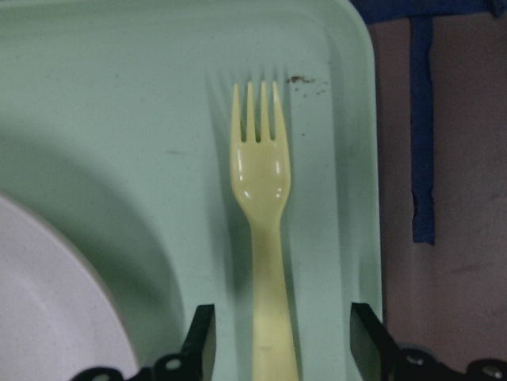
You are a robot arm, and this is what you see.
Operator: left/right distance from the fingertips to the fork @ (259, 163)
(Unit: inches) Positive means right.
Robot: -0.4
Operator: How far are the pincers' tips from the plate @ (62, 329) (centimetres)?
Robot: 10.1
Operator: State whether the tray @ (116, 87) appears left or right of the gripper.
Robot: left
